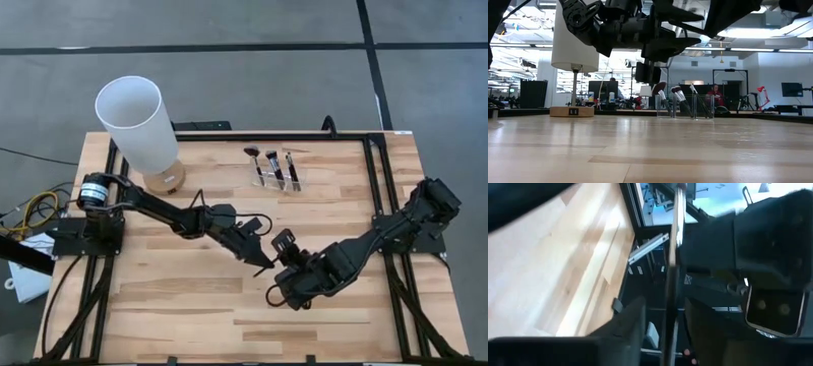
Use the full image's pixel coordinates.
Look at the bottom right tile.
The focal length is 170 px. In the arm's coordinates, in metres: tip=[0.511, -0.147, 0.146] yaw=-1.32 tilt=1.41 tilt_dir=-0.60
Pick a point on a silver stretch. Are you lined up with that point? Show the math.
Silver stretch: at (675, 239)
Going straight down, the gripper lands at: (492, 311)
Gap right in the picture ≈ -0.021 m, ignoring height (the point only appears right of the landing spot because of the viewpoint)
Gap up in the picture ≈ 0.036 m
Picture right, in the arm's axes = (cos(yaw), sin(yaw)) = (cos(-1.32), sin(-1.32)) = (0.248, -0.969)
Picture up, in the arm's axes = (-sin(yaw), cos(yaw)) = (0.969, 0.248)
Move = gap right · picture right + gap up · picture up = -0.021 · (0.248, -0.969) + 0.036 · (0.969, 0.248) = (0.030, 0.029) m
Goal = tip + move = (0.511, -0.147) + (0.030, 0.029) = (0.541, -0.118) m
Length of the move = √(0.030² + 0.029²) = 0.042 m
Lined up (within 0.02 m)? 0.042 ≥ 0.02, so no
